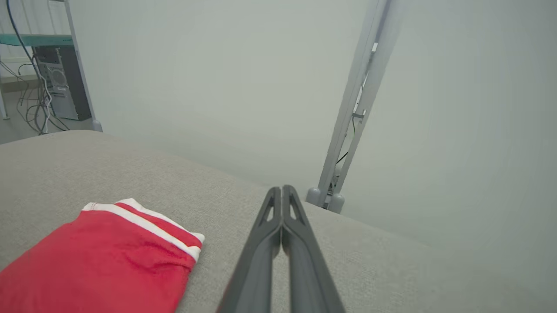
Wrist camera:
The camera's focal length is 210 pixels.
[request] Is the point at (311, 150) nearer than 40 centimetres to the camera or not?
[reply] No.
[request] Please tell me the depth of the point at (167, 286) as seen from the camera. (Unit: cm) Round it.
[reply] About 20 centimetres.
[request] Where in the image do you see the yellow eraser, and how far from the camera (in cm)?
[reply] Not in the image.
[request] Give a pixel on the garment, and its distance along the optical axis in cm.
[reply] (100, 256), 20 centimetres
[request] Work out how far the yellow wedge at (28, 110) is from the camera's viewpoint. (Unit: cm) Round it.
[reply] No yellow wedge in view.
